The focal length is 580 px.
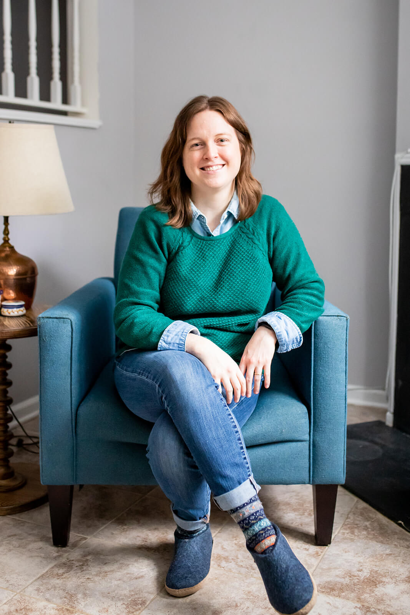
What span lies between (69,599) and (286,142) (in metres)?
1.93

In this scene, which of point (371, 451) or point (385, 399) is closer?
point (371, 451)

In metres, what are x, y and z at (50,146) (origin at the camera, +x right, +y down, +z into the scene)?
(-0.47, -0.49, 1.77)

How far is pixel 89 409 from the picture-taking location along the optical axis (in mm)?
1438

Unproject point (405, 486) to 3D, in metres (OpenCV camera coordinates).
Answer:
(0.62, 0.56, 1.82)

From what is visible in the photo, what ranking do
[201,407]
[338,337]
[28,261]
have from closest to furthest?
[201,407], [338,337], [28,261]

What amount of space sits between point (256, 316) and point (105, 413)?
0.45 m

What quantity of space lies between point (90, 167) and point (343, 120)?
3.54 ft

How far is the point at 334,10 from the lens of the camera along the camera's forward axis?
2.35 m

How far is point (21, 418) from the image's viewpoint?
231cm

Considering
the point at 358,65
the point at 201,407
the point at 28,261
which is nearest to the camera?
the point at 201,407

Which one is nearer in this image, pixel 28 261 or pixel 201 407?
pixel 201 407

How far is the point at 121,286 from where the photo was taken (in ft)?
4.85

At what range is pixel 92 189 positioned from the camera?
2541mm

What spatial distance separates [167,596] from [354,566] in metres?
0.46

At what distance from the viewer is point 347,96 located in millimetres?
2387

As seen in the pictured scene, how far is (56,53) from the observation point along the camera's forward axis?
7.61 ft

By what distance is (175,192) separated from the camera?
154 cm

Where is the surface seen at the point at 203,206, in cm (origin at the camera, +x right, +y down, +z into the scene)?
(0, -27, 154)

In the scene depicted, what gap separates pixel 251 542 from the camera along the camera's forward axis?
1.15 meters

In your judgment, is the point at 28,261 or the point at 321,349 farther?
the point at 28,261

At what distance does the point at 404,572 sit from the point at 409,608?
0.14 meters

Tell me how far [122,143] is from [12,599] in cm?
199
